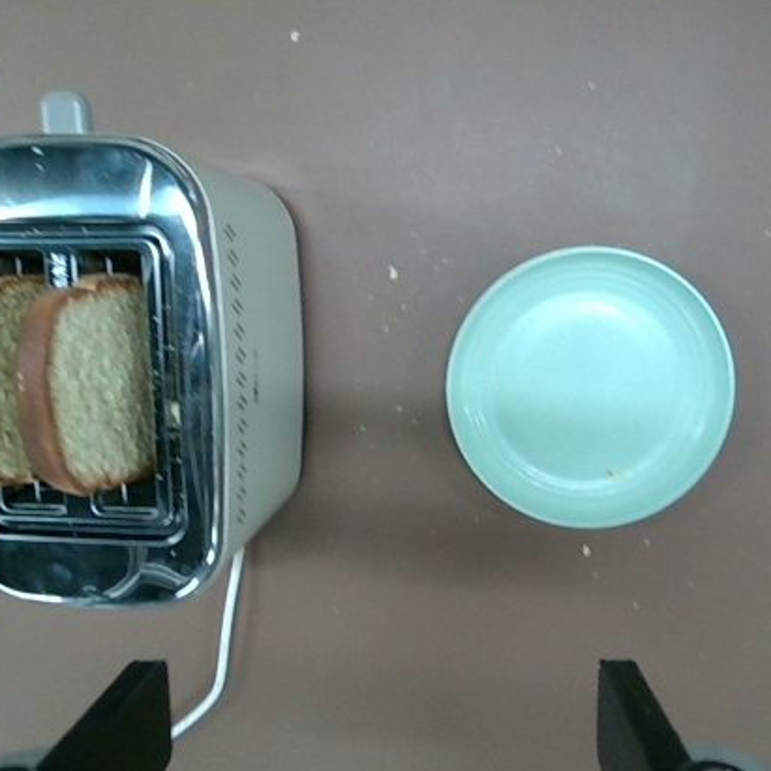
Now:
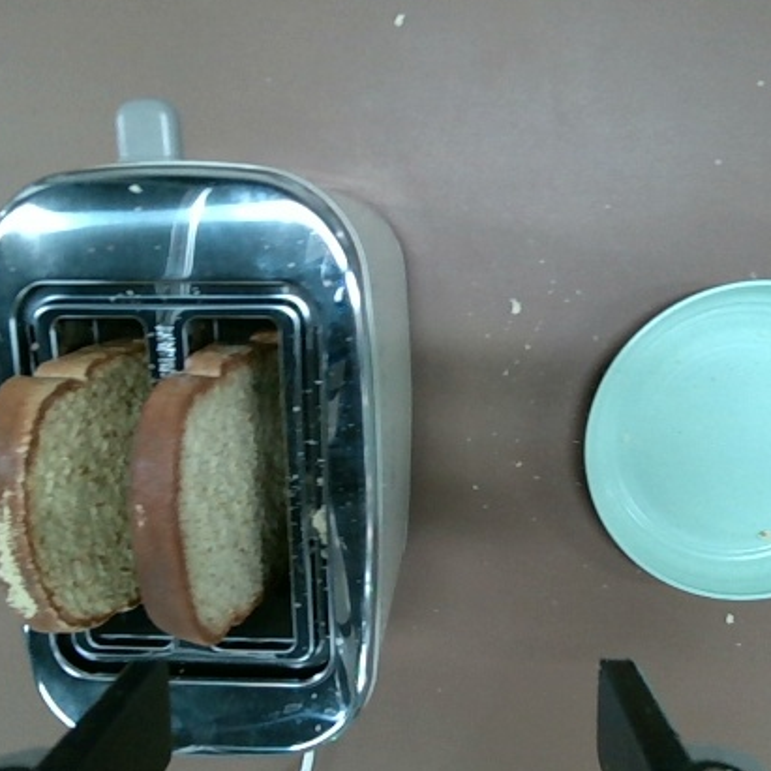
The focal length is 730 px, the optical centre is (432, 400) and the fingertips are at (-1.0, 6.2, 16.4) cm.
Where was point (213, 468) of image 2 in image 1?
[86, 357]
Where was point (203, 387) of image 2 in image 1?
[77, 294]
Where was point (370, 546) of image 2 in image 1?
[216, 431]
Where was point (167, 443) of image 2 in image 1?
[41, 328]
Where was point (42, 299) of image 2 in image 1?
out of view
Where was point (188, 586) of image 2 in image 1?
[57, 439]
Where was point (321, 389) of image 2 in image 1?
[175, 304]
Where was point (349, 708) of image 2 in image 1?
[203, 568]
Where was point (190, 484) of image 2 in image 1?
[61, 363]
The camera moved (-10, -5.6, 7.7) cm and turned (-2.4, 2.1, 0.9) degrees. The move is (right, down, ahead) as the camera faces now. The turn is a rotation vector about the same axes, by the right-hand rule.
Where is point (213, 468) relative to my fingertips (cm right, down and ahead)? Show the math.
In image 1: (86, 357)
Lens distortion: small
Corrected for the turn = (86, 357) rotated by (2.4, -2.1, -0.9) degrees = (51, 331)
Shift in x = 51 − 213 = -162 px
Pixels from centre = 51 − 432 = -381 px
Depth = (focal length × move right − pixels from centre × move ahead) / shift = (730 × (-10) − (-381) × 7.7) / (-162) = (-7300 − (-2933.7)) / (-162) = -4366.3 / (-162) = 27.0 cm
Right of the camera = (x − centre x) × depth / focal length = (213 − 432) × 27.0 / 730 = -8.1 cm
Down from the camera = (y − centre y) × depth / focal length = (468 − 400) × 27.0 / 730 = 2.5 cm
From the fingertips = (right, down, depth) − fingertips = (-8.1, 2.5, 27.0) − (-1.0, 6.2, 16.4) = (-7.1, -3.7, 10.6) cm
Between the fingers? no
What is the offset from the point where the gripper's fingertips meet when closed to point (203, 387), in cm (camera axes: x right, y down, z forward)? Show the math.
In image 1: (77, 294)
Lens distortion: small
Corrected for the turn = (77, 294) rotated by (2.4, -2.1, -0.9) degrees = (39, 266)
Shift in x = 39 − 203 = -164 px
Pixels from centre = 39 − 432 = -393 px
Depth = (focal length × move right − pixels from centre × move ahead) / shift = (730 × (-10) − (-393) × 7.7) / (-164) = (-7300 − (-3026.1)) / (-164) = -4273.9 / (-164) = 26.1 cm
Right of the camera = (x − centre x) × depth / focal length = (203 − 432) × 26.1 / 730 = -8.2 cm
Down from the camera = (y − centre y) × depth / focal length = (387 − 400) × 26.1 / 730 = -0.5 cm
From the fingertips = (right, down, depth) − fingertips = (-8.2, -0.5, 26.1) − (-1.0, 6.2, 16.4) = (-7.2, -6.7, 9.7) cm
Between the fingers? no
